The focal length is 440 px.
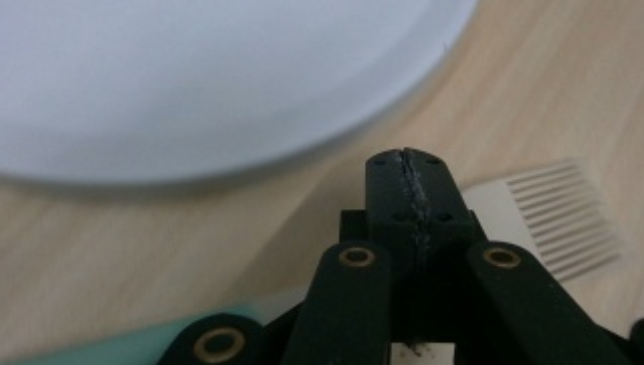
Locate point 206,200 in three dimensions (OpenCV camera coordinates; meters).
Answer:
(-0.028, 0.004, 0.112)

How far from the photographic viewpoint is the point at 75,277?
105mm

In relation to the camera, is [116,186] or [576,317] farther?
[116,186]

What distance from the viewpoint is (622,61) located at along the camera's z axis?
137mm

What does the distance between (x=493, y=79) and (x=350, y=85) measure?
4.9 cm

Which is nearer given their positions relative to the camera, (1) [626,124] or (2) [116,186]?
(2) [116,186]

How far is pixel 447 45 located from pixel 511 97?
0.027m

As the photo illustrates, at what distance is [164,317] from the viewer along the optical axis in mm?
103

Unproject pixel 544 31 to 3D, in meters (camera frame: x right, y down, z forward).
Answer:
(0.075, -0.051, 0.139)

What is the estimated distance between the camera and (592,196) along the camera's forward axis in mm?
119

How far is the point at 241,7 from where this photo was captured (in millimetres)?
121

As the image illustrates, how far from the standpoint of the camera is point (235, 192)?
11.3 centimetres

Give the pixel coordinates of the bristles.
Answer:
(552,220)

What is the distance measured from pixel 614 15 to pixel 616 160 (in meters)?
0.059

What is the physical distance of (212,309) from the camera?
0.104 meters

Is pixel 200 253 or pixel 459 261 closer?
pixel 459 261

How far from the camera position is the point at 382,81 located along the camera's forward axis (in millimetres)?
115
